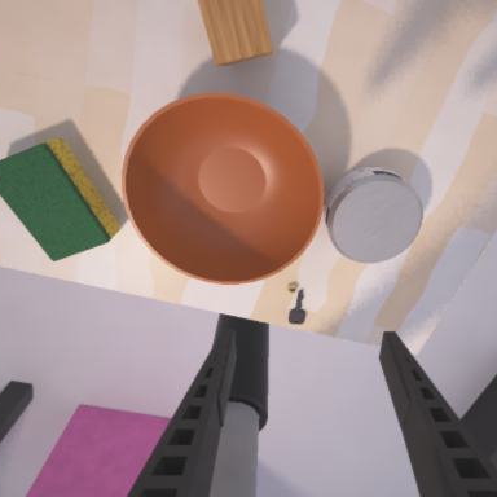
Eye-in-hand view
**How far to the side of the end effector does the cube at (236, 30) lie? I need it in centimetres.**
4.4 cm left

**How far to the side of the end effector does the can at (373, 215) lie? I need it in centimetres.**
6.4 cm right

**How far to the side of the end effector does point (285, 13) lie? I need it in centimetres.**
1.2 cm left

